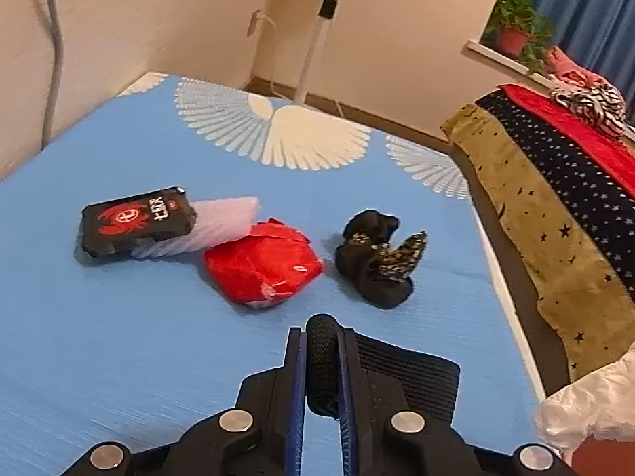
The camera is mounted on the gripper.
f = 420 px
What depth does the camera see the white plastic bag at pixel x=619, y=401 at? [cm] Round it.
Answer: Approx. 15 cm.
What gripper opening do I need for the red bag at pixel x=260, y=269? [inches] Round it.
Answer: Approx. 3 in.
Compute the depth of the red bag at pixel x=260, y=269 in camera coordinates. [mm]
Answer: Approx. 273 mm.
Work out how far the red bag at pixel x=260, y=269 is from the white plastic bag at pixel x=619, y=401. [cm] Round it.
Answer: Approx. 23 cm.
